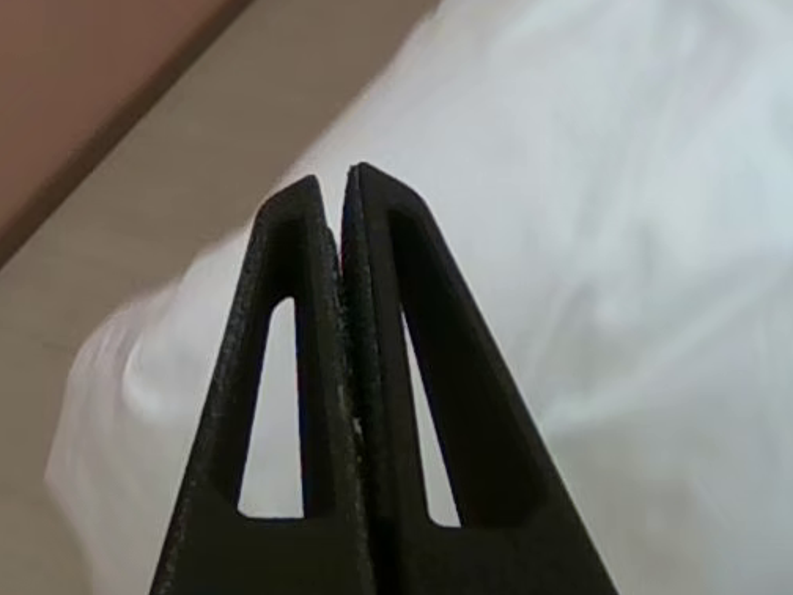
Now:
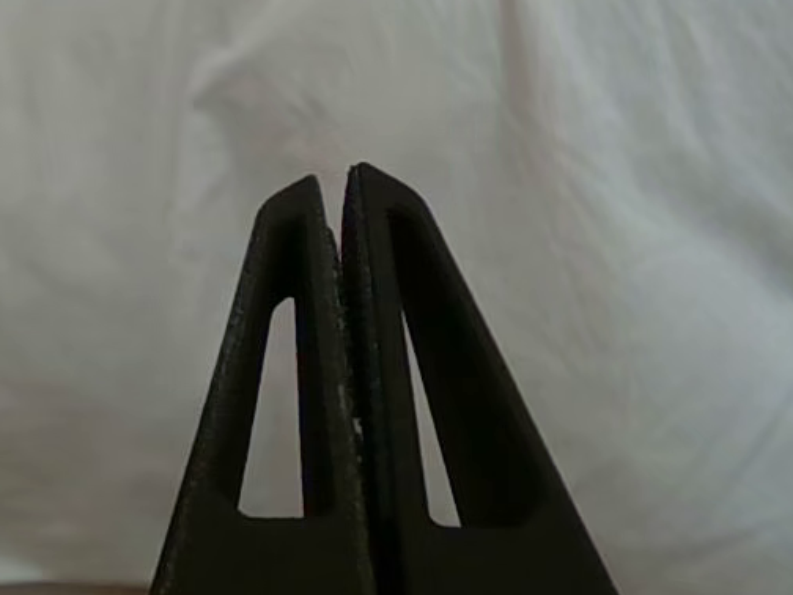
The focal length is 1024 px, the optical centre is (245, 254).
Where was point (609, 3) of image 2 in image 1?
out of view
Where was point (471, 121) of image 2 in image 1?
out of view
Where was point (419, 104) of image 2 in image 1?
out of view
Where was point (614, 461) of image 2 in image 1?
out of view
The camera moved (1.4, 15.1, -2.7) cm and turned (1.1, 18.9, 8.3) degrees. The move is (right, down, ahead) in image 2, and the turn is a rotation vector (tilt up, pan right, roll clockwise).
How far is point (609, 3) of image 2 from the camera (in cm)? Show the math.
Same point in image 1: out of view, so can't triangulate
Depth ~ 42.1 cm
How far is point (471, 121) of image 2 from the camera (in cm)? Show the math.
Same point in image 1: out of view, so can't triangulate
Depth ~ 44.3 cm
